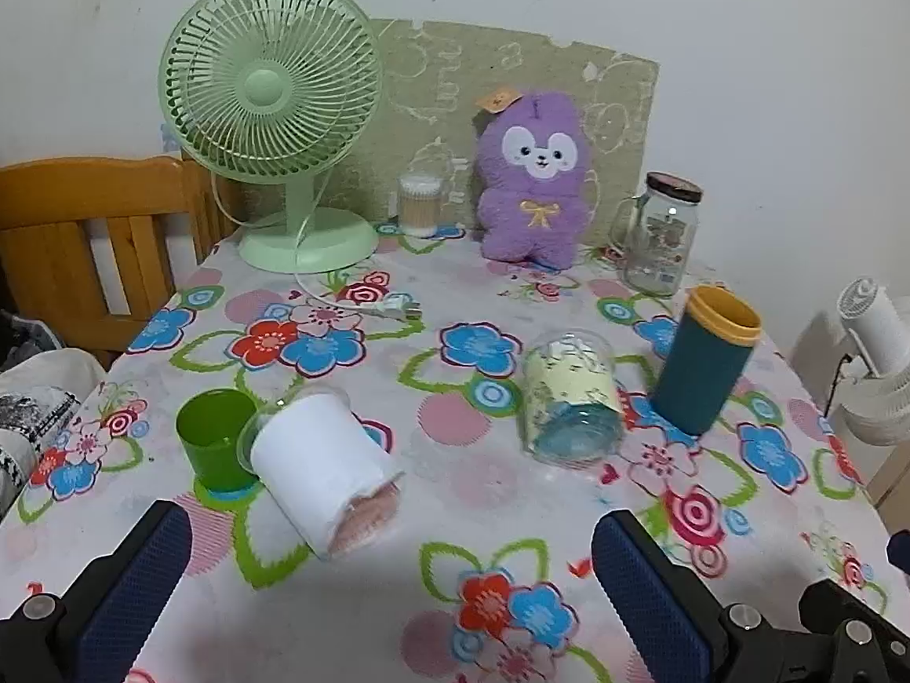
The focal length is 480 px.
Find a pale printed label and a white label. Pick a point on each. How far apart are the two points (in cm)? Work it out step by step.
Pale printed label: at (573, 401), depth ≈ 28.4 cm
White label: at (327, 472), depth ≈ 23.7 cm
Offset across the image ≈ 14.8 cm
Depth offset = 28.4 − 23.7 = 4.7 cm
Straight-line distance = √(offset across the image² + depth offset²) = √(14.8² + 4.7²) = 15.5 cm
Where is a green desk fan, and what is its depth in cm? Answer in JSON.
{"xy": [274, 111], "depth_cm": 38.6}
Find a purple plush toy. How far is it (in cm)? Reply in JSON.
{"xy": [533, 173], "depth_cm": 51.2}
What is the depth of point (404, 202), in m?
0.602
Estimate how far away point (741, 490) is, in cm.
29.1
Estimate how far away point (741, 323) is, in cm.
30.0
